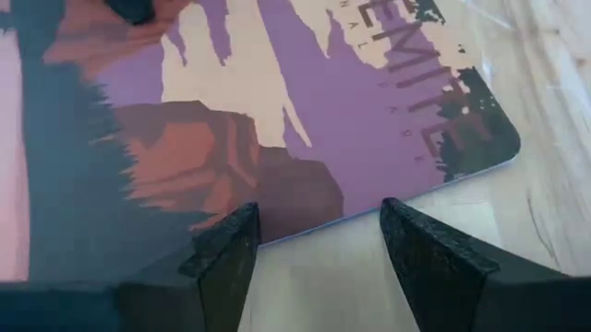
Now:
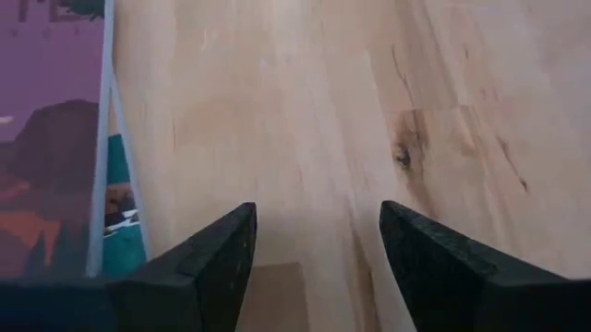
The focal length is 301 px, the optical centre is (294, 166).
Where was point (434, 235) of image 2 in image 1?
on the gripper
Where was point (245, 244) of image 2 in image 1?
on the gripper
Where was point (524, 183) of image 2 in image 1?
out of view
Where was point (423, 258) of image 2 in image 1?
on the gripper
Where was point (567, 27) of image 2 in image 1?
out of view
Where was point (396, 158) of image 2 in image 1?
out of view
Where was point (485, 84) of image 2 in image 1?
out of view
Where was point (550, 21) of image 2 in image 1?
out of view
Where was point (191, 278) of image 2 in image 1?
on the gripper
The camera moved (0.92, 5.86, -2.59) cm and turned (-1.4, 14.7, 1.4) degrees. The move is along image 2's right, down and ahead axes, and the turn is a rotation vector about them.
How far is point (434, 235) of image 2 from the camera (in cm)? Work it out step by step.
Same point in image 1: it moves with the camera, so can't triangulate
Estimated depth ≈ 7.6 cm
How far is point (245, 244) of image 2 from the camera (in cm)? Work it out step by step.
Same point in image 1: it moves with the camera, so can't triangulate
Estimated depth ≈ 8.8 cm
